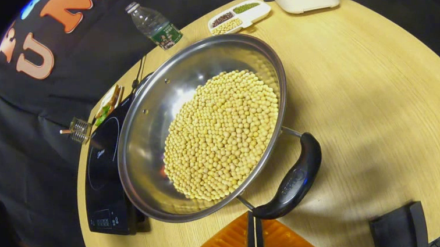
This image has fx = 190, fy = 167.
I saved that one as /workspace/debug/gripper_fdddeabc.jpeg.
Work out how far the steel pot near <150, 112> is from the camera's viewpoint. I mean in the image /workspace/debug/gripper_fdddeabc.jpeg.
The steel pot near <150, 112> sits about 30.9 cm away.
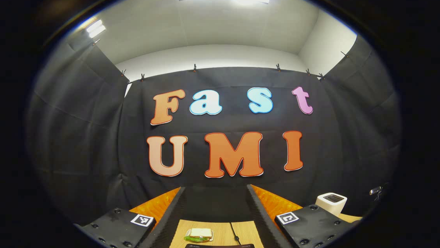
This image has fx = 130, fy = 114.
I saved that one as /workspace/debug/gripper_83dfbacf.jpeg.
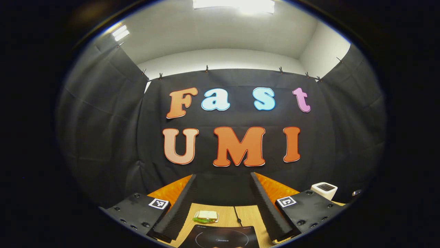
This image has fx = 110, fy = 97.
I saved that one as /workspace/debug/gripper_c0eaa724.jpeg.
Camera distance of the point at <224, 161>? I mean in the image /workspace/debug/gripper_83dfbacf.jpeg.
It's 72.5 cm away.
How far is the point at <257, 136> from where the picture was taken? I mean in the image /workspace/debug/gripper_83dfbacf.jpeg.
The point at <257, 136> sits about 76.9 cm away.
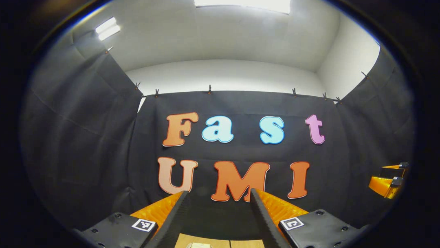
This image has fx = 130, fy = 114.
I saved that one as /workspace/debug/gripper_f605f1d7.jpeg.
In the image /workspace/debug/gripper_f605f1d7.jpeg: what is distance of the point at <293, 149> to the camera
Approximately 80.5 cm.
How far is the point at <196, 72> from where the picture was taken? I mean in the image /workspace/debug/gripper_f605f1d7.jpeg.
Approximately 218.2 cm.
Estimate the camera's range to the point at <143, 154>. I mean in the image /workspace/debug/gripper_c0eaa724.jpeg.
Depth: 75.0 cm.
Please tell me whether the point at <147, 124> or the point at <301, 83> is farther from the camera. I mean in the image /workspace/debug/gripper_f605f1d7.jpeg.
The point at <301, 83> is the more distant one.
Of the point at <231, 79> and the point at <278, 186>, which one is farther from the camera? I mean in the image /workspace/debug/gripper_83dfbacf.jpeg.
Farther: the point at <231, 79>
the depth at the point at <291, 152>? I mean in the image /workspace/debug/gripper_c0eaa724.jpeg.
The camera is 65.3 cm from the point at <291, 152>.
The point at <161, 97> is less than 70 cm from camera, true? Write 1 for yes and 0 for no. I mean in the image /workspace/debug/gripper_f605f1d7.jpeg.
0
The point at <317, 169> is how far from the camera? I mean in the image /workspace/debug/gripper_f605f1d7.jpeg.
That's 68.9 cm.
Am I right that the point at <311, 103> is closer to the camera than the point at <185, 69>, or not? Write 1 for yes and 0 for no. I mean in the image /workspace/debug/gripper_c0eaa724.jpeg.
1
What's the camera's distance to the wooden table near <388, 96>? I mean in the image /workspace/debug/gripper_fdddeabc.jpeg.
Around 14.8 cm.
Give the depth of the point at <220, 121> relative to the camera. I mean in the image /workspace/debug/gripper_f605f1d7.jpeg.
Close to 100.1 cm.
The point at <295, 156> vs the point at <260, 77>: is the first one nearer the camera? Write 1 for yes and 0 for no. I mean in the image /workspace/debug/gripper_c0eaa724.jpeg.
1
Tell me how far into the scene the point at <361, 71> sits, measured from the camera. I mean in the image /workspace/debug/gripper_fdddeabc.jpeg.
Around 18.0 cm.
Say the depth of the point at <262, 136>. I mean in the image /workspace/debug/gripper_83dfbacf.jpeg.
Roughly 76.6 cm from the viewpoint.
